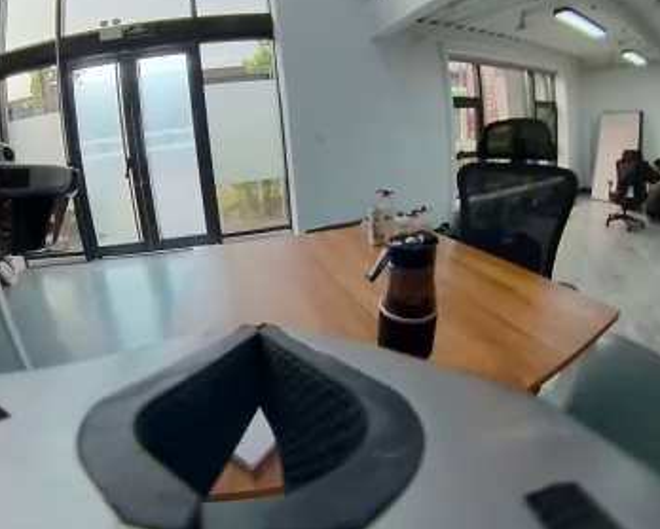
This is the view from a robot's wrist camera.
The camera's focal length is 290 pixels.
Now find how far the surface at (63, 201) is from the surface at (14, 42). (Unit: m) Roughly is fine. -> Around 4.42 metres, point to point.
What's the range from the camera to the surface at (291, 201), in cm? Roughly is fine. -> It's roughly 338 centimetres from the lens.
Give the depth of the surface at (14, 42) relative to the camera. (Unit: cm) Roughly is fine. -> That's 142 centimetres.
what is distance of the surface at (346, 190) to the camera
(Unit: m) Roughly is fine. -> I'd say 3.40 metres.
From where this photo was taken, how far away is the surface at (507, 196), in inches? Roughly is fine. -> Depth: 47 inches.
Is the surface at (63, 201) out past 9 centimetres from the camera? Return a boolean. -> True
